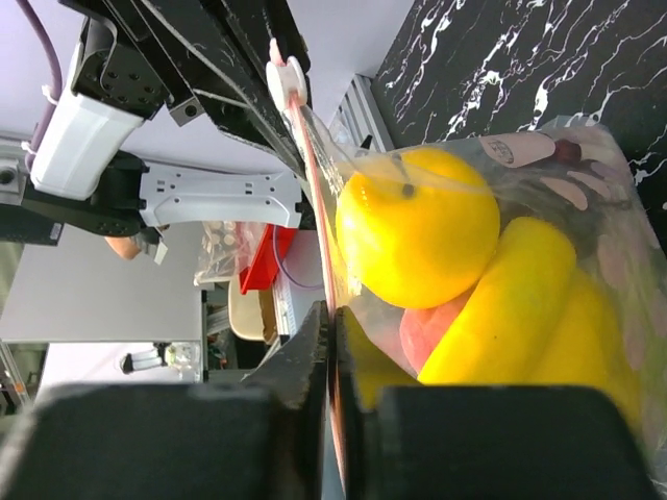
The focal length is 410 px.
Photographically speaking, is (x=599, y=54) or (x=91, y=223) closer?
(x=599, y=54)

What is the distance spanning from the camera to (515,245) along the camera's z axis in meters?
0.182

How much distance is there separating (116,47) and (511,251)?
256mm

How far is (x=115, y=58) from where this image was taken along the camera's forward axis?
0.840 ft

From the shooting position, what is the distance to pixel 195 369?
2.336 meters

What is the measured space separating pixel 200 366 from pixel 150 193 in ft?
6.616

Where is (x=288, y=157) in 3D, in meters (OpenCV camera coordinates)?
(-0.020, -0.040, 0.167)

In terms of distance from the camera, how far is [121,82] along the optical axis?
0.911 feet

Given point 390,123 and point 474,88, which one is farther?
point 390,123

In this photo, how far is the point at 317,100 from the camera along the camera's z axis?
799 millimetres

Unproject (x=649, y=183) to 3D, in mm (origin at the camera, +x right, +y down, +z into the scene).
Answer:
(232, -52, 299)

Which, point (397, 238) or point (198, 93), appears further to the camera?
point (198, 93)

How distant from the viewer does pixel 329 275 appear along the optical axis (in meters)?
0.138

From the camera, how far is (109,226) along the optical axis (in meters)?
0.467

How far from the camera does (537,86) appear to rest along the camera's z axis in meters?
0.395

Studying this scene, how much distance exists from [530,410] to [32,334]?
98.87 inches

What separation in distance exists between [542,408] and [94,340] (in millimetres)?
2493
